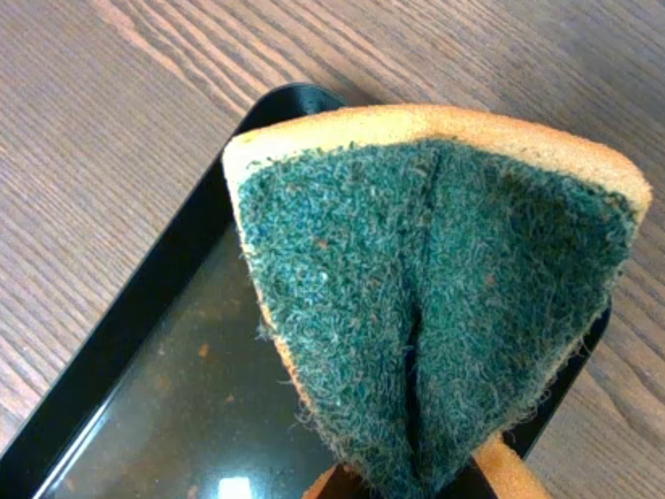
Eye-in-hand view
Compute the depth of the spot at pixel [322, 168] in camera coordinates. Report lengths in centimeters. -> The camera is 6.4 centimeters from the spot at pixel [322, 168].
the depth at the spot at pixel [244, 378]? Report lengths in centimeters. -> It's about 27.1 centimeters away.
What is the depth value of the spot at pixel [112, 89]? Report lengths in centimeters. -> Roughly 31.3 centimeters.
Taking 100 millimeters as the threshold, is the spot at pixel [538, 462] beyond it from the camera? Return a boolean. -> True
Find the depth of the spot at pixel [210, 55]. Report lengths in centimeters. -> Roughly 30.8 centimeters from the viewpoint.
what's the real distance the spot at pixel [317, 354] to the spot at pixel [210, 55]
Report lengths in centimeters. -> roughly 27.7 centimeters
